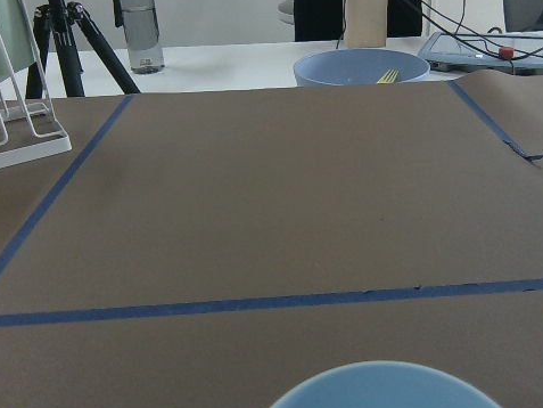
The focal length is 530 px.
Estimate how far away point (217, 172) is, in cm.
46.2
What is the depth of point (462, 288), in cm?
31.9
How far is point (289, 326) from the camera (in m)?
0.294
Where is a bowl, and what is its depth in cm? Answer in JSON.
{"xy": [356, 65], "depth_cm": 84.1}
